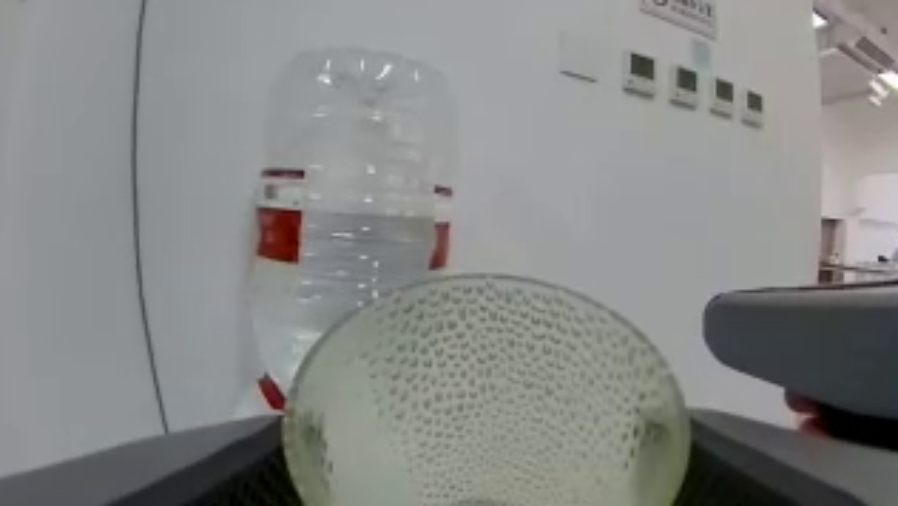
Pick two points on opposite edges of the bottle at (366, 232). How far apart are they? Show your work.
Physical size ≈ 21.9 cm
Edges: (259, 223), (446, 240)
Size in pixels = sqrt((446 - 259)^2 + (240 - 223)^2) = 188 px
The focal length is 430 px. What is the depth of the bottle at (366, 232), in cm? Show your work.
Distance = focal length * physical size / size in pixels = 430 * 21.9 / 188 = 50.1 cm
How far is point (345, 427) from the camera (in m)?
0.10
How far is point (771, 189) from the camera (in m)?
1.06
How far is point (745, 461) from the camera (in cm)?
6.5
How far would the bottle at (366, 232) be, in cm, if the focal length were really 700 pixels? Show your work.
Distance = focal length * physical size / size in pixels = 700 * 21.9 / 188 = 81.5 cm
